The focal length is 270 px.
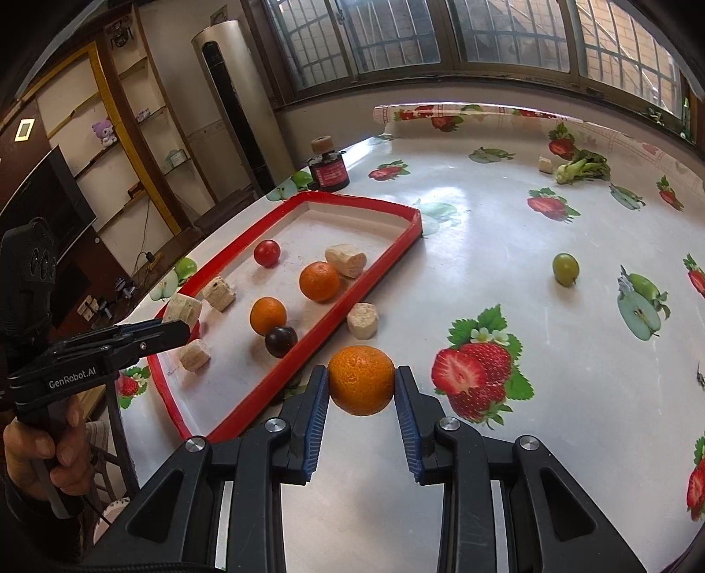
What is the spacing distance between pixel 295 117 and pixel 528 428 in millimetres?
2198

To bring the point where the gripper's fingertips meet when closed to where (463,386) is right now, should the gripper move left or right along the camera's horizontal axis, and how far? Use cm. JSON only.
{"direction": "right", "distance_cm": 6.9}

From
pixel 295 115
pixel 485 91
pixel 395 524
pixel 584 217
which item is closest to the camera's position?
pixel 395 524

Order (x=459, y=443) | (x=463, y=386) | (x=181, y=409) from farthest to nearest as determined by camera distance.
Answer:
(x=181, y=409) → (x=463, y=386) → (x=459, y=443)

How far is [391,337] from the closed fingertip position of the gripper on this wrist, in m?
0.08

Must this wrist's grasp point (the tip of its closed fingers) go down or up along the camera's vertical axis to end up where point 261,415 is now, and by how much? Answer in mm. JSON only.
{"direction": "down", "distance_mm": 50}

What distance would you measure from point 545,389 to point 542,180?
334 mm

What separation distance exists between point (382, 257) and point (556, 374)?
0.17 m

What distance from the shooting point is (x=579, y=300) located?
0.18m

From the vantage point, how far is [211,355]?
238 mm

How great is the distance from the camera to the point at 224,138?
167.7cm

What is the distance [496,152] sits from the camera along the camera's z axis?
0.41 m

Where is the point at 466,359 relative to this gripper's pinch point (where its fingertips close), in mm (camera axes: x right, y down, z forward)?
(75, 3, 50)

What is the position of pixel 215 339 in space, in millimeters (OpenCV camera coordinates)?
(-149, 38, 251)

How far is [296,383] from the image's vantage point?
0.20m

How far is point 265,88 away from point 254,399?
2.22 metres

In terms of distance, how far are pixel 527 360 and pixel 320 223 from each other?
0.951 ft

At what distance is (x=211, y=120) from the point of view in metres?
1.55

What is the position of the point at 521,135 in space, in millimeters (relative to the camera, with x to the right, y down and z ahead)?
(329, -342, 399)

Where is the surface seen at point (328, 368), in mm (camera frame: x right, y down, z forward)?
(-15, 31, 125)

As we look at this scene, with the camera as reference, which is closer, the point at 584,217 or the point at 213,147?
the point at 584,217

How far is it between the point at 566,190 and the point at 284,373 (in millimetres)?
431

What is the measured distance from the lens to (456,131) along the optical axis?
1.567ft

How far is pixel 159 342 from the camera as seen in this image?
14.4 cm

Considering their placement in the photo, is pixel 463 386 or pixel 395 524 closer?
pixel 395 524

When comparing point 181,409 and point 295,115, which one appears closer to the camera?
point 181,409

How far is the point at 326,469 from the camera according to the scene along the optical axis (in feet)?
0.50
